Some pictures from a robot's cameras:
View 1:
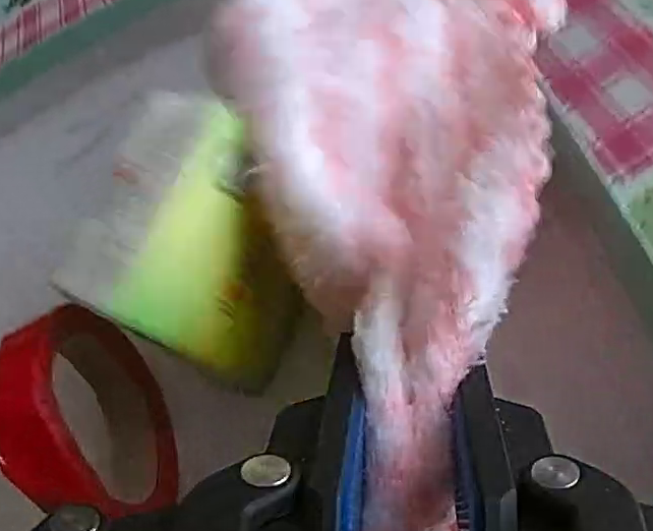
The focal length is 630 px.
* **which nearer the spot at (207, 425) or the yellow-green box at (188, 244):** the yellow-green box at (188, 244)
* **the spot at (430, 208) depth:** 0.119 m
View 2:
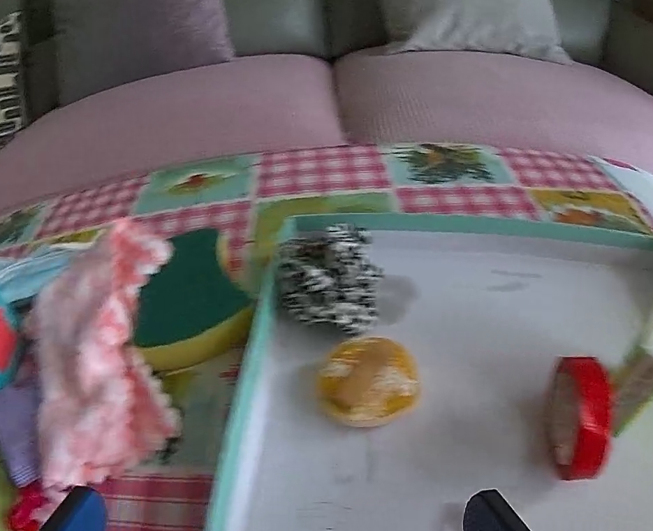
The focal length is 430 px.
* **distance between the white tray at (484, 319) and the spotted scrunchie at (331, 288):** 0.096 m
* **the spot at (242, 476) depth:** 0.183 m
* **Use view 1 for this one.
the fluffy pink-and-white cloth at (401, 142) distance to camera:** 0.126 m
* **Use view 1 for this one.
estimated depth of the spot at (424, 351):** 0.110 m
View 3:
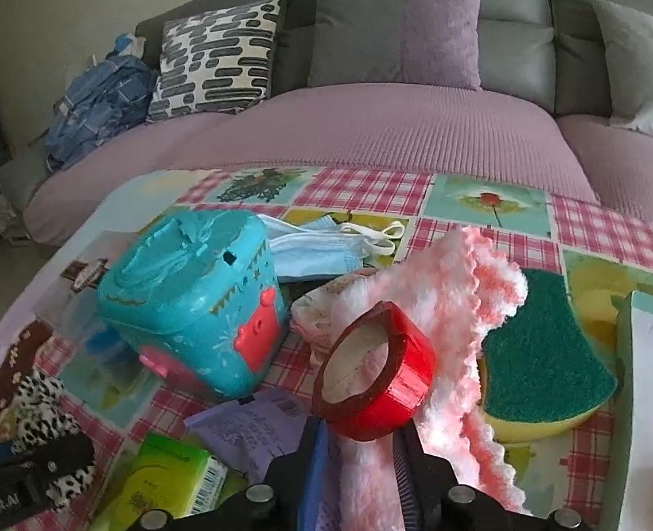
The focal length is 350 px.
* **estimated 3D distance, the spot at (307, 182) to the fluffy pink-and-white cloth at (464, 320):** 0.269 m
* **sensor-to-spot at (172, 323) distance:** 0.131 m
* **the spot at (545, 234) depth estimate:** 0.256 m
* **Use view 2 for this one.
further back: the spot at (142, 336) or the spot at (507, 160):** the spot at (507, 160)
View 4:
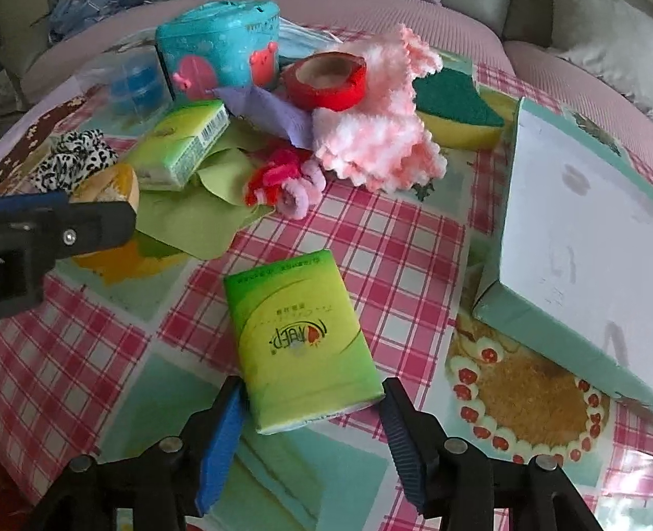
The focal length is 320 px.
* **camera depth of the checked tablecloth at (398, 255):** 0.158 m
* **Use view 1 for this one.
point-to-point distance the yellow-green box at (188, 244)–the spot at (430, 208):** 0.046 m
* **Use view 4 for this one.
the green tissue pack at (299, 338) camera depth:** 0.108 m
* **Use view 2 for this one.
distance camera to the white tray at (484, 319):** 0.248 m
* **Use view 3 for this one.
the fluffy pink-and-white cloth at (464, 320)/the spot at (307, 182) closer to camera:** the fluffy pink-and-white cloth at (464, 320)
